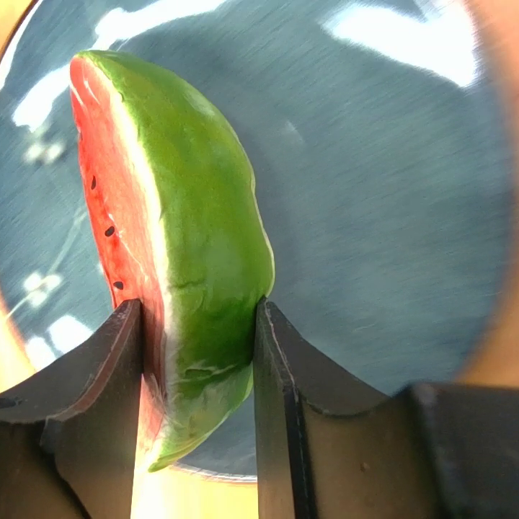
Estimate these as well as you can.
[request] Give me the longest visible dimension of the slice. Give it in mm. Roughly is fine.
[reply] around 112 millimetres
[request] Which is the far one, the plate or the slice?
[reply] the plate
